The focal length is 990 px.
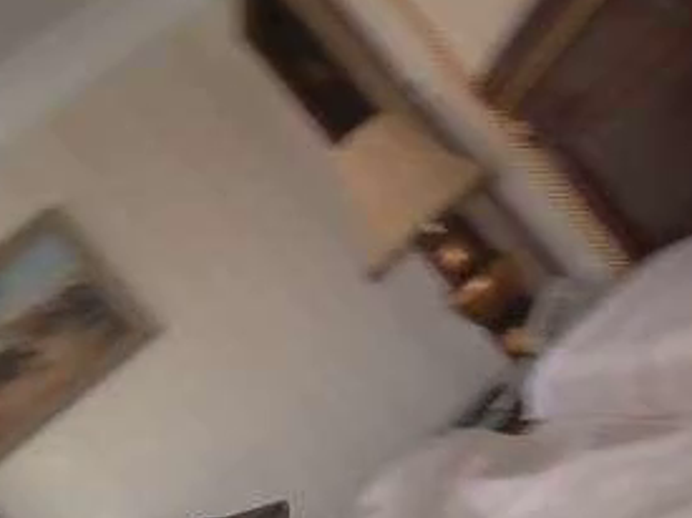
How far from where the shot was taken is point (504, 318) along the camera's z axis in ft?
8.24

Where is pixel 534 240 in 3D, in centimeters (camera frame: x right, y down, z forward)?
(52.1, -5.3, 268.0)

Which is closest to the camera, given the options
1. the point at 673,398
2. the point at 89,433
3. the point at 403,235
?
the point at 673,398

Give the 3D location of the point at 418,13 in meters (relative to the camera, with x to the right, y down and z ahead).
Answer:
(0.174, -0.569, 2.308)

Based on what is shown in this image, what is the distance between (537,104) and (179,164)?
2086 millimetres

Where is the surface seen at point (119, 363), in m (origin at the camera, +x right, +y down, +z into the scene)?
(-0.804, 0.379, 3.683)

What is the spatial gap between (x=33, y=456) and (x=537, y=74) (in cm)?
249.7

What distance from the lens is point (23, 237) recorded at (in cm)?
372.0

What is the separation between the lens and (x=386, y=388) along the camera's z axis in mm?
3757

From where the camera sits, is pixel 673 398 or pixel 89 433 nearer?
pixel 673 398

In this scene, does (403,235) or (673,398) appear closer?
(673,398)

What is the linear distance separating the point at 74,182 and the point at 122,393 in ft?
2.60

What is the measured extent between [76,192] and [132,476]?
105.5 centimetres

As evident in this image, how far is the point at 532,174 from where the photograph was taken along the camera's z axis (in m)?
2.37

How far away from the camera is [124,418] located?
3.67 meters

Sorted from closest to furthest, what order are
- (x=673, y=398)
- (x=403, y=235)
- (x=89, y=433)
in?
(x=673, y=398) → (x=403, y=235) → (x=89, y=433)

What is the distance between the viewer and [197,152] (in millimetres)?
3832

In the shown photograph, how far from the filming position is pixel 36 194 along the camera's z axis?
3755 millimetres

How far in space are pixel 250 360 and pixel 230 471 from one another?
0.41 meters

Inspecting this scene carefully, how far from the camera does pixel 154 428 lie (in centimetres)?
366.8

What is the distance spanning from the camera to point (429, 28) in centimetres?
231.8

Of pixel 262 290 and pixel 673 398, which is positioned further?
pixel 262 290

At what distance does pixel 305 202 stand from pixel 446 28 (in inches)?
65.94
